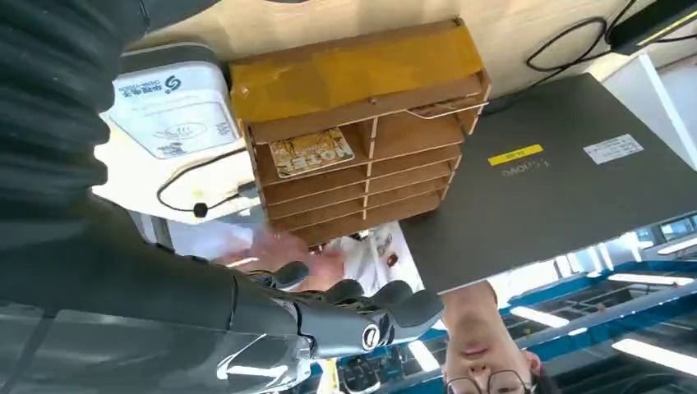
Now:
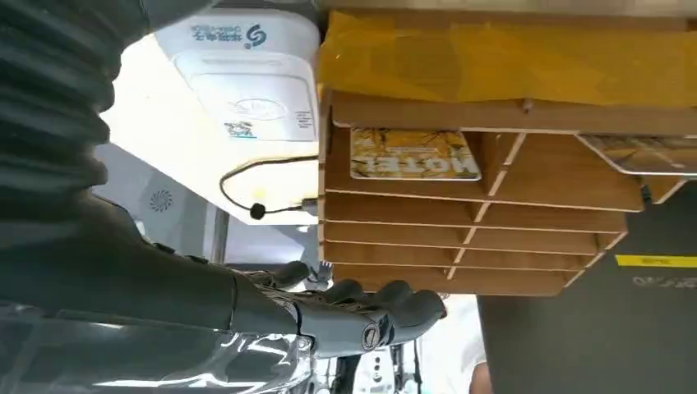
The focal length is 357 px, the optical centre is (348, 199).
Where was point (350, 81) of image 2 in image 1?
[255, 110]
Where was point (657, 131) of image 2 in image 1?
[451, 97]
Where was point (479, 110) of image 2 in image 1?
[344, 109]
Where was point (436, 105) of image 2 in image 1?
[316, 113]
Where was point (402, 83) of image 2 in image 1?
[290, 103]
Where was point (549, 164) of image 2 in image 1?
[403, 125]
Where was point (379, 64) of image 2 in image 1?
[271, 93]
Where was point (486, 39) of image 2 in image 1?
[337, 58]
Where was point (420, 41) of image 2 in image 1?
[294, 70]
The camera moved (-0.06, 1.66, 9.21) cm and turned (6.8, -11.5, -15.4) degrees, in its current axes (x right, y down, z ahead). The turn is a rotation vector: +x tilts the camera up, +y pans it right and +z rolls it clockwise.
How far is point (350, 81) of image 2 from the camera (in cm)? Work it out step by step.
In image 1: (255, 110)
Lens distortion: small
With the camera's turn undone = (255, 110) rotated by (-6.8, 11.5, 15.4) degrees = (349, 144)
Parallax in y = 144 - 81 = 63 px
Pixels from centre = 144 - 199 = -55 px
Depth = (focal length * move down - pixels from centre * move ahead) / parallax = (357 * 1.66 - (-55) * 9.21) / 63 = (592.62 - (-506.55)) / 63 = 1099.17 / 63 = 17.4 cm
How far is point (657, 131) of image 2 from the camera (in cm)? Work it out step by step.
In image 1: (451, 97)
Lens distortion: small
With the camera's turn undone = (451, 97) rotated by (-6.8, 11.5, 15.4) degrees = (550, 177)
Parallax in x = 550 - 657 = -107 px
Pixels from centre = 550 - 348 = 202 px
Depth = (focal length * move right - pixels from centre * move ahead) / parallax = (357 * (-0.06) - 202 * 9.21) / (-107) = (-21.42 - 1860.42) / (-107) = -1881.84 / (-107) = 17.6 cm
